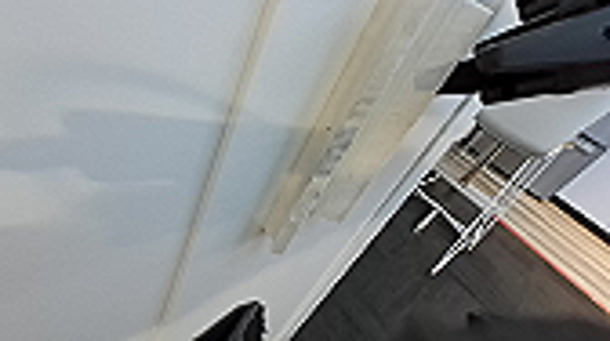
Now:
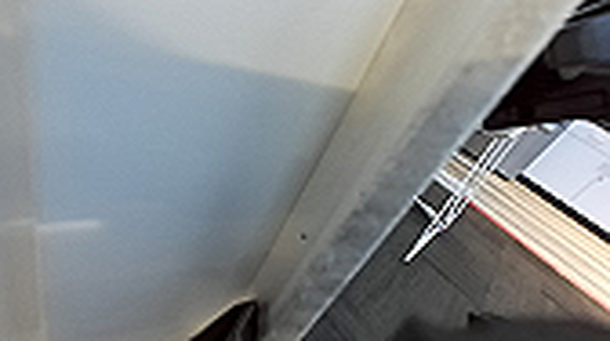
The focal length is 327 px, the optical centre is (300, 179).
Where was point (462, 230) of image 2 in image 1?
[491, 248]
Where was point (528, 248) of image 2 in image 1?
[561, 272]
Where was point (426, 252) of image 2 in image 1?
[452, 267]
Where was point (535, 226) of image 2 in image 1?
[568, 250]
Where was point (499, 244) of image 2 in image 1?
[528, 265]
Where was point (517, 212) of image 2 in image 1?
[549, 234]
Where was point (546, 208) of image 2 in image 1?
[580, 232]
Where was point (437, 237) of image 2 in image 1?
[464, 253]
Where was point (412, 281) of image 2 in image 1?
[437, 295]
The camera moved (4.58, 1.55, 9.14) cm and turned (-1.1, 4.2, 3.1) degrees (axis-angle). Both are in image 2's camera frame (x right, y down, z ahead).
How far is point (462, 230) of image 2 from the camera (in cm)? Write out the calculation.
Match in image 1: (491, 248)
Lens distortion: small
Without the rotation = (491, 248) rotated by (1.1, -4.2, -3.1) degrees = (463, 230)
Parallax in x = 463 - 462 = 1 px, too small to triangulate
Depth by eye ≈ 222.4 cm
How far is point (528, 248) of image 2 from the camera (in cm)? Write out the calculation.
Match in image 1: (561, 272)
Lens distortion: small
Without the rotation = (561, 272) rotated by (1.1, -4.2, -3.1) degrees = (527, 248)
Parallax in x = 527 - 528 = -1 px, too small to triangulate
Depth by eye ≈ 243.2 cm
